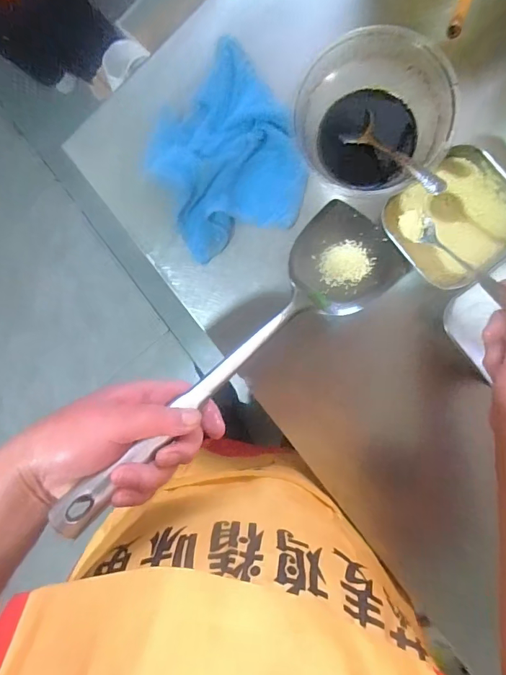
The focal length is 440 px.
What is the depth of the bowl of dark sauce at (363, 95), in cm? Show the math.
Edge pixels: (379, 25), (380, 196)
Actual span ≈ 16.8 cm
Apparent span = √((380 − 379)² + (196 − 25)²) = 171 px
Depth = focal length × actual span / apparent span = 440 × 16.8 / 171 = 43.2 cm
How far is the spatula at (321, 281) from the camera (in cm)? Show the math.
Edge pixels: (49, 512), (386, 233)
Actual span ≈ 35.8 cm
Apparent span = √((386 − 49)² + (512 − 233)²) = 438 px
Depth = focal length × actual span / apparent span = 440 × 35.8 / 438 = 36.0 cm
